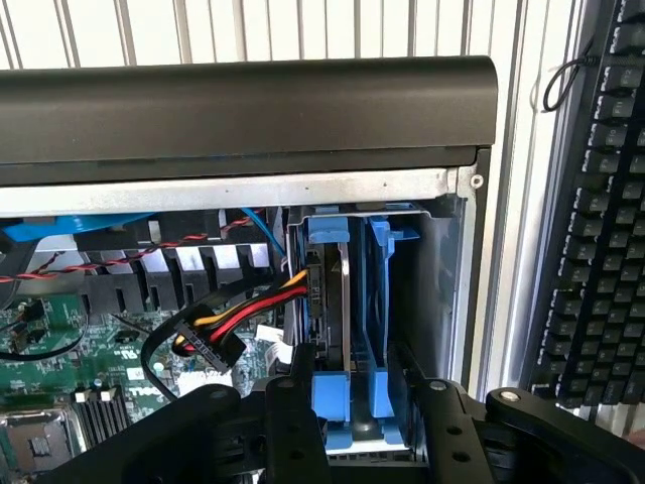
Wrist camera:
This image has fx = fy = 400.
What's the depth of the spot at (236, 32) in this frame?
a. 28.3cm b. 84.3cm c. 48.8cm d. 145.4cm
a. 28.3cm
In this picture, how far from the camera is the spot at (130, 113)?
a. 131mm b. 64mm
a. 131mm
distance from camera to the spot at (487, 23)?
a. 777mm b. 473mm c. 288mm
c. 288mm
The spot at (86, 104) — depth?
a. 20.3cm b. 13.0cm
b. 13.0cm
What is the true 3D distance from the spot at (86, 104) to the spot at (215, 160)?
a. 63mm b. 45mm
b. 45mm
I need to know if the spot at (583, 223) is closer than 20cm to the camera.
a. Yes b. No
b. No
